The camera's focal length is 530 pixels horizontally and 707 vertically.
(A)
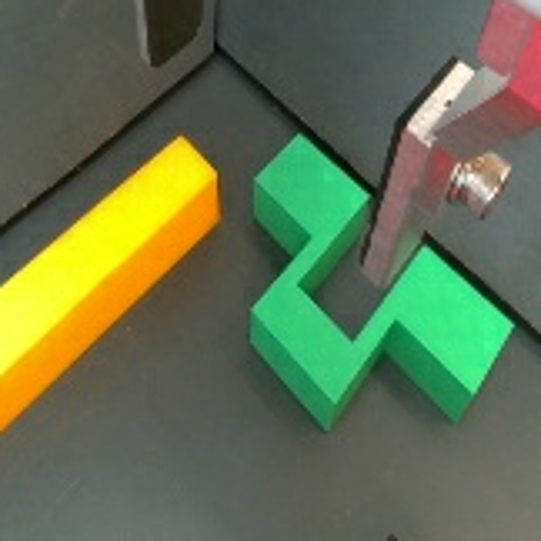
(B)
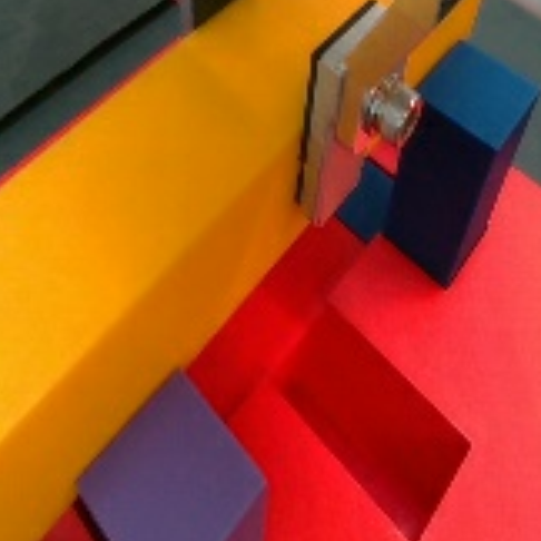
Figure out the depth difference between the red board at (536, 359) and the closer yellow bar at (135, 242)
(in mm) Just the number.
92
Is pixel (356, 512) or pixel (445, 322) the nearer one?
pixel (356, 512)
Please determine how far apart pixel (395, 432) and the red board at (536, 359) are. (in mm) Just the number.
54
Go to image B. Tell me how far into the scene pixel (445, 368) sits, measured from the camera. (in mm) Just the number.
191
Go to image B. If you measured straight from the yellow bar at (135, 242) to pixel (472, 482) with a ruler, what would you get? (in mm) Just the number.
128
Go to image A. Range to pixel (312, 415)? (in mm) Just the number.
306
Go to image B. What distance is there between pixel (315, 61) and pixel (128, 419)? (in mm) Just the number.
73
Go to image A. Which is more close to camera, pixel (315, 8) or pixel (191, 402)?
pixel (191, 402)
